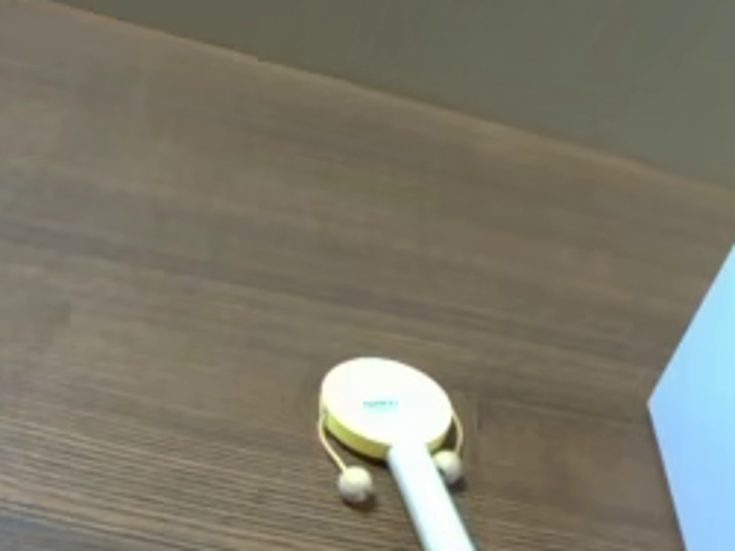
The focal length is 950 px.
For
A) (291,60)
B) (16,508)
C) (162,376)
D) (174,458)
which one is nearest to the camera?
(16,508)

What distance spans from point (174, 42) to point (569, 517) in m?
0.38

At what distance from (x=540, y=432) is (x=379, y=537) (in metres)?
0.09

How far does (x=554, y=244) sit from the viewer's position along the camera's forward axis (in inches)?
19.73

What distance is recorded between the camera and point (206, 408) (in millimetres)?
346

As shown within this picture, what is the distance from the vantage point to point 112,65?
539mm

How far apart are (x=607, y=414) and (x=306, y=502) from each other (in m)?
0.14

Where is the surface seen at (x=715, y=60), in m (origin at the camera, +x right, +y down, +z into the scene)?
(0.221, -0.136, 0.578)

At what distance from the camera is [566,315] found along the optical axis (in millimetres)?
452

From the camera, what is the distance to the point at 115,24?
0.58 meters

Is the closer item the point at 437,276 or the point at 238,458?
the point at 238,458

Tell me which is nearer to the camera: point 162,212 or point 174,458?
point 174,458

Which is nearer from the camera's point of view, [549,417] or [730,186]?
[549,417]

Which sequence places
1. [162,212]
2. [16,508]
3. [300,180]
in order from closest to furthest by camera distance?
[16,508]
[162,212]
[300,180]

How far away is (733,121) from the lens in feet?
1.97

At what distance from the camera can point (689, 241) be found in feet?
1.79

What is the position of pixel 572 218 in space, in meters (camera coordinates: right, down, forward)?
(0.117, -0.033, 0.531)

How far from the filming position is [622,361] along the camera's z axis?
43.1 centimetres

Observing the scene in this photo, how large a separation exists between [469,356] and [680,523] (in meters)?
0.11

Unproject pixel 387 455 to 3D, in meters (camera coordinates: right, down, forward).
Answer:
(0.008, 0.063, 0.339)

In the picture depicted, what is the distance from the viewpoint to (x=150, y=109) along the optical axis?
0.51 metres

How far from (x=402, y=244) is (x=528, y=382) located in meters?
0.10

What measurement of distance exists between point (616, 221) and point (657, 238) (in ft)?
0.08
